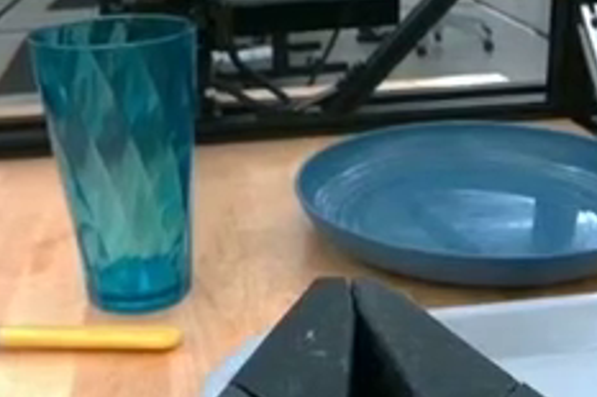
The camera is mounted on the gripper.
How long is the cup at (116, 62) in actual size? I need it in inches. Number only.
6.6

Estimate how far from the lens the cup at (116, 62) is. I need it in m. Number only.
0.411

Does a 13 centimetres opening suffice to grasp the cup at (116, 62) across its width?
yes

